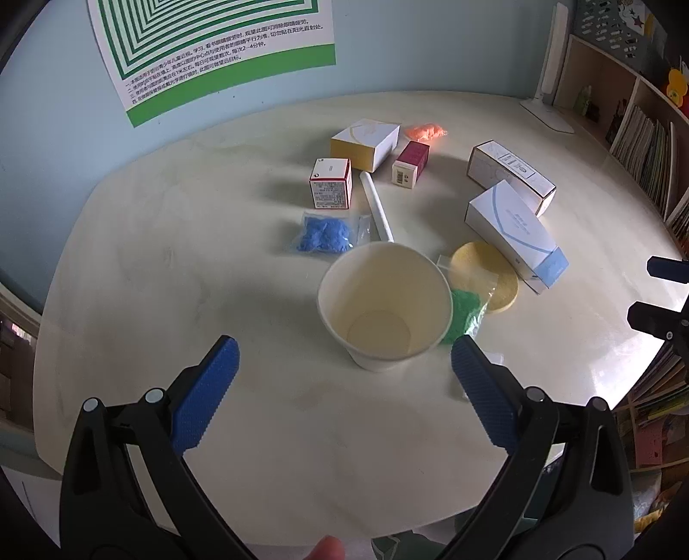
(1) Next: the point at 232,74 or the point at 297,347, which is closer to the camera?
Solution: Checking the point at 232,74 against the point at 297,347, the one with less depth is the point at 297,347.
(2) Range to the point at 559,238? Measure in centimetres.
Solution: From where the picture was taken, the point at 559,238 is about 25.9 centimeters away.
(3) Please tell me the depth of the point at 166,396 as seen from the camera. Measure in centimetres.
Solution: The camera is separated from the point at 166,396 by 6.2 centimeters.
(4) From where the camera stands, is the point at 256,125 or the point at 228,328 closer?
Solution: In the depth comparison of the point at 256,125 and the point at 228,328, the closer one is the point at 228,328.
